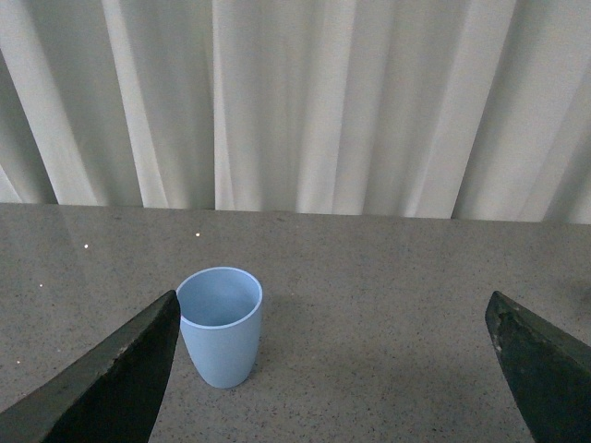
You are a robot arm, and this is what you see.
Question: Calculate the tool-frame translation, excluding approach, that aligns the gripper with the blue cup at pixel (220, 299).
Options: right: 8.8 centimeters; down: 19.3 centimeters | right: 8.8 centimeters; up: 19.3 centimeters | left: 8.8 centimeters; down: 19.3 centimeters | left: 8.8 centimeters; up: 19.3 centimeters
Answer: left: 8.8 centimeters; down: 19.3 centimeters

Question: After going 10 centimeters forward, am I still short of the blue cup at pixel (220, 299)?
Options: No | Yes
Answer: Yes

